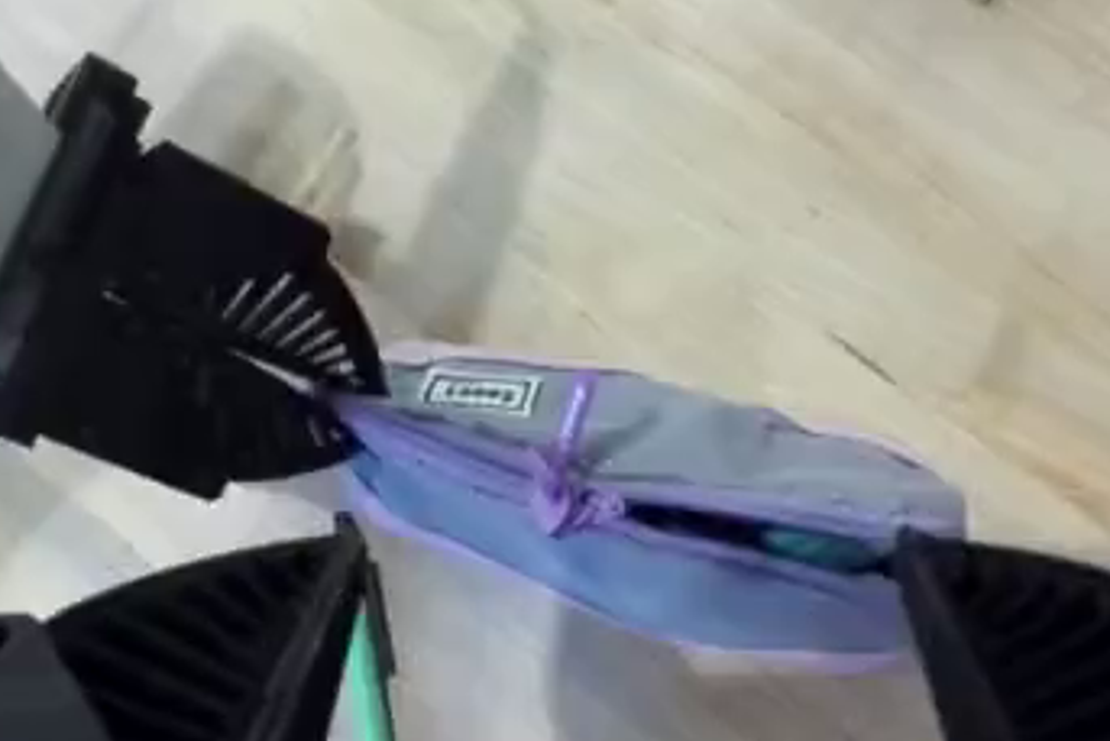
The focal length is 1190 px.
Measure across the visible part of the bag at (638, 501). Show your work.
Physical size: about 7.7 cm
Endpoints: (608, 615), (669, 387)
Size in pixels = sqrt((669 - 608)^2 + (615 - 387)^2) = 236 px
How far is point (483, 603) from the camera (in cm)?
44.4
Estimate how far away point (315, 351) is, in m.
0.361
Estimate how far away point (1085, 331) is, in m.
0.426
